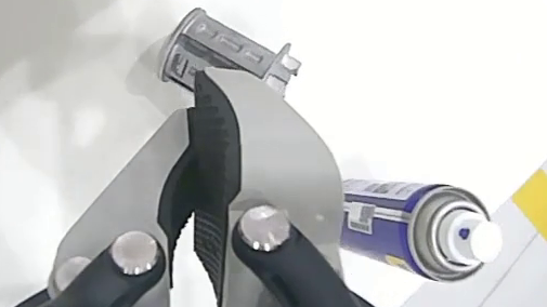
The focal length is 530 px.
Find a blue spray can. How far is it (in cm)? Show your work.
Position in the image: (434, 231)
Opposite edges: (418, 275), (424, 184)
Size in the image = sqrt((424 - 418)^2 + (275 - 184)^2) = 91 px
True size ≈ 4.0 cm
Distance = focal length * true size / size in the image = 530 * 4.0 / 91 = 23.3 cm
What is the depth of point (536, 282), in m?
1.04
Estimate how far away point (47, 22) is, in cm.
30.0
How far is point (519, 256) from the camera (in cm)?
104.4
